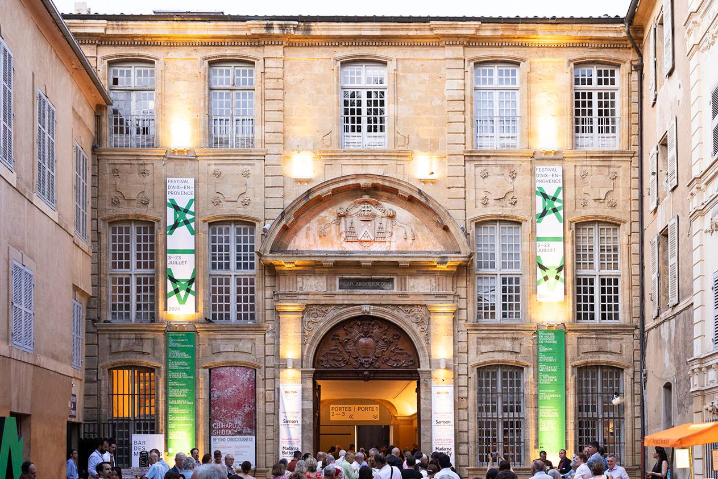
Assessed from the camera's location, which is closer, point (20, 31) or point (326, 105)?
point (20, 31)

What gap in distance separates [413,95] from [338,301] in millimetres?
5290

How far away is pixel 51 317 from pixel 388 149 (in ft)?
29.4

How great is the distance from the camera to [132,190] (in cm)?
3066

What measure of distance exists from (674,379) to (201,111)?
12.7 metres

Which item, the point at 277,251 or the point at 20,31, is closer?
the point at 20,31

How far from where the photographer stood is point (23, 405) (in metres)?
23.3

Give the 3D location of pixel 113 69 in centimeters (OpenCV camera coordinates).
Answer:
(-588, -407, 3121)

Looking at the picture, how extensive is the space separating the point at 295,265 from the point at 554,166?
659cm

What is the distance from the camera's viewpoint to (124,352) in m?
30.2

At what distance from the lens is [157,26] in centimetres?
3055

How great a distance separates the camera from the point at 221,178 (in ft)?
100

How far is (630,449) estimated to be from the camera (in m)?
30.0

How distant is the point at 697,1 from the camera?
78.3 ft

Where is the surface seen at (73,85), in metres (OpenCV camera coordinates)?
(-6.24, -3.36, 28.45)

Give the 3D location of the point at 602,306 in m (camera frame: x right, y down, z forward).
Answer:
(5.84, 1.61, 30.69)

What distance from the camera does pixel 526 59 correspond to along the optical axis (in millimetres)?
30984

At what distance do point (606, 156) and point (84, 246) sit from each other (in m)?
12.4

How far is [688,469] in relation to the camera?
24.3 metres

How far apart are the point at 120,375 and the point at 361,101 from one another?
28.3 ft
